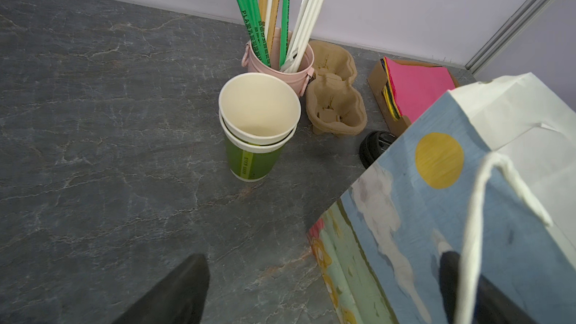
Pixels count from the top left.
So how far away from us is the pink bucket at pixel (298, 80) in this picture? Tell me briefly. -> I'd say 34.7 cm.
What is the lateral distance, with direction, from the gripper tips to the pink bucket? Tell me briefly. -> Maybe 2.4 cm left.
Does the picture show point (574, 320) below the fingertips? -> Yes.
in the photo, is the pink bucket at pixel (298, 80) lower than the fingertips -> No.
